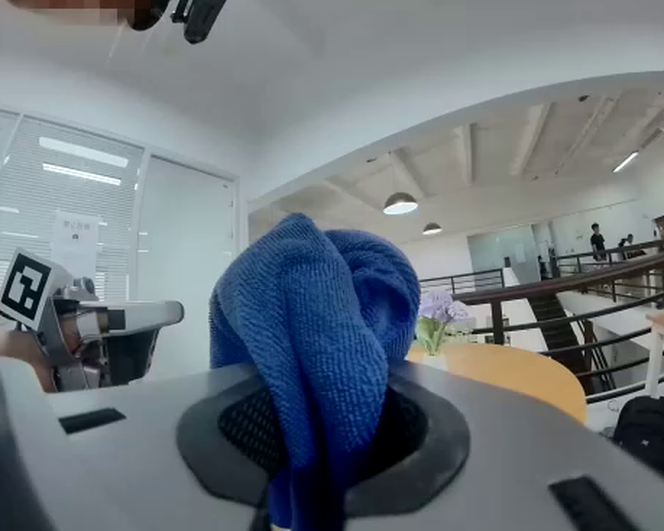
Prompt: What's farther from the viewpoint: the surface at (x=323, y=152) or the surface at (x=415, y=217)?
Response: the surface at (x=415, y=217)

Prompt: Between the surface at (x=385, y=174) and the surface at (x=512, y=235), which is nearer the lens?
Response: the surface at (x=385, y=174)

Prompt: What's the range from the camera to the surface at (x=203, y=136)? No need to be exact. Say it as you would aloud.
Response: one hundred eighty-three centimetres

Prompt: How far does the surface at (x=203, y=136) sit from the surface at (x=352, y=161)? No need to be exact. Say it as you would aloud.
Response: one hundred fifty-seven centimetres

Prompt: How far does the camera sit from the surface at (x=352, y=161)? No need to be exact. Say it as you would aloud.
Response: one hundred seventy centimetres

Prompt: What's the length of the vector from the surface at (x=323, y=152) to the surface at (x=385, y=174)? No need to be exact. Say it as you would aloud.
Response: three hundred fifty centimetres

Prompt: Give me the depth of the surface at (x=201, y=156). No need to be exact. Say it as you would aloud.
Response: one hundred eighty-two centimetres

